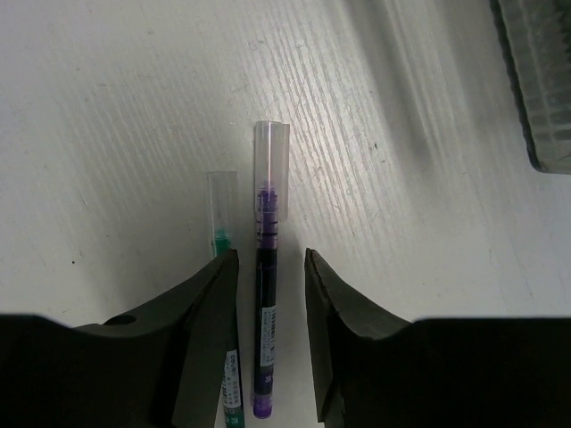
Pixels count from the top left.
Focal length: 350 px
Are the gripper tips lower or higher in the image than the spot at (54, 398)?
higher
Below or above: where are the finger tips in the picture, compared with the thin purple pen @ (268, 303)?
above
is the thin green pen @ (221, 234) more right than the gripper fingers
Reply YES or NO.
NO
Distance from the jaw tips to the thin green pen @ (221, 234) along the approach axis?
1.5 cm
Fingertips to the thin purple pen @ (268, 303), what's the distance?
2.6 cm
